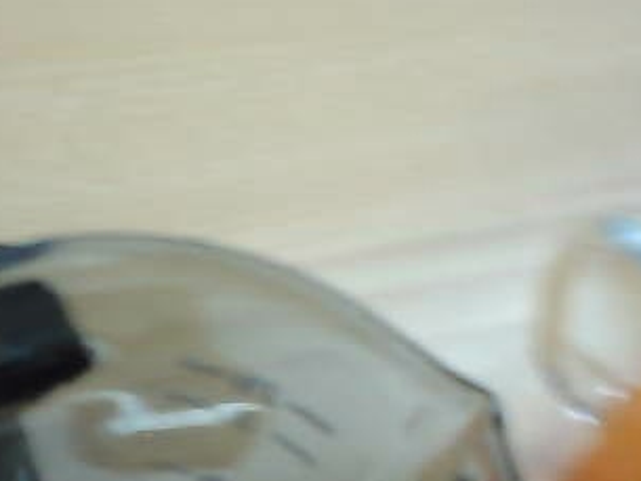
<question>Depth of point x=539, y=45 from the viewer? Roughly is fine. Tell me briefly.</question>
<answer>25 cm, roughly.</answer>
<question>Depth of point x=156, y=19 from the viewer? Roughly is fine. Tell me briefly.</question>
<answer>21 cm, roughly.</answer>
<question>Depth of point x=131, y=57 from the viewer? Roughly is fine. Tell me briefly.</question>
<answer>20 cm, roughly.</answer>
